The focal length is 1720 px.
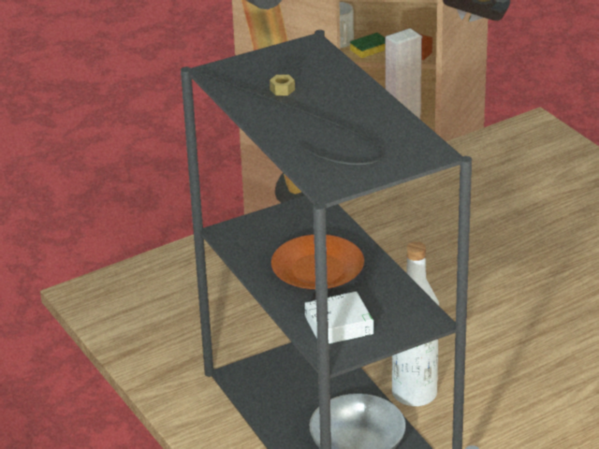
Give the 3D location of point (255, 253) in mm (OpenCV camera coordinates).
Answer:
(-71, 47, 2732)

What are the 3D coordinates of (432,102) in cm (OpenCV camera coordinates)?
(35.9, -32.9, 462.5)

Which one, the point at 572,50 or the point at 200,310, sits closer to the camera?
the point at 200,310

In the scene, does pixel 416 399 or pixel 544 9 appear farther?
pixel 544 9

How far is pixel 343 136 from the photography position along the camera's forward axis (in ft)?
8.040

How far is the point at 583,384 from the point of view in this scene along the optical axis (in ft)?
9.557

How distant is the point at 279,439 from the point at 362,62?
180.1 centimetres

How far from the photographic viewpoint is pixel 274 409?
113.20 inches

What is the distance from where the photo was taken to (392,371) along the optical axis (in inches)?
113.46

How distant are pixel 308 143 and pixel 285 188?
27.87 inches

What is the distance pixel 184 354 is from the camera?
301.3 centimetres

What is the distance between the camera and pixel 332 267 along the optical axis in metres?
2.688

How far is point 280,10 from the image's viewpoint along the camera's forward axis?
9.454 ft

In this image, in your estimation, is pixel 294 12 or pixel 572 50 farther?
pixel 572 50

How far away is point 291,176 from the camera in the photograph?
236.8 cm

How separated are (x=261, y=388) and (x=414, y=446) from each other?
295 millimetres

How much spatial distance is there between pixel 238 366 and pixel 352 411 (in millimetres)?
244
